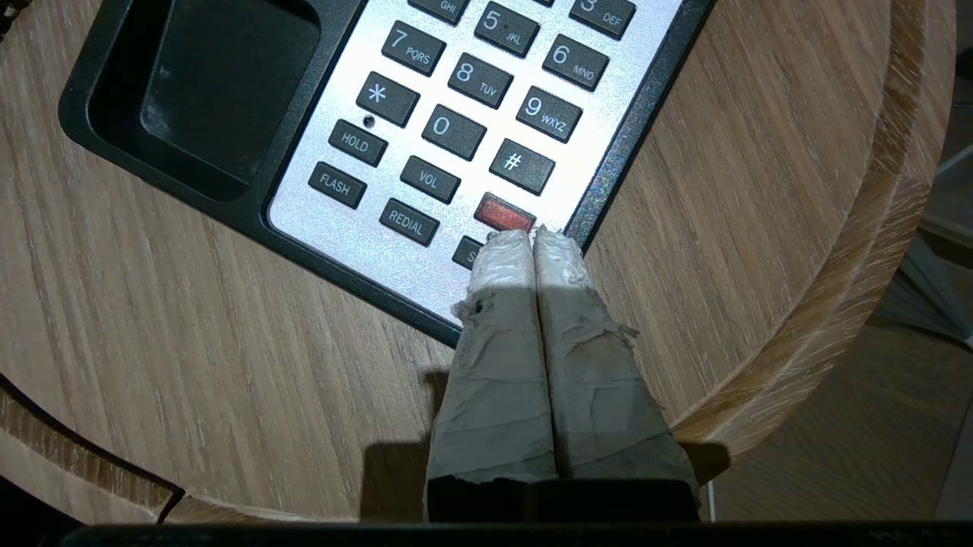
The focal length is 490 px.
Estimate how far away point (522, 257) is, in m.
0.104
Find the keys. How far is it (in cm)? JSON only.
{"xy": [457, 137], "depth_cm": 12.8}
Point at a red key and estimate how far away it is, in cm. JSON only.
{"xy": [504, 214], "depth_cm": 12.9}
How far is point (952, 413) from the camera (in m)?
0.733
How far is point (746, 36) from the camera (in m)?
0.170
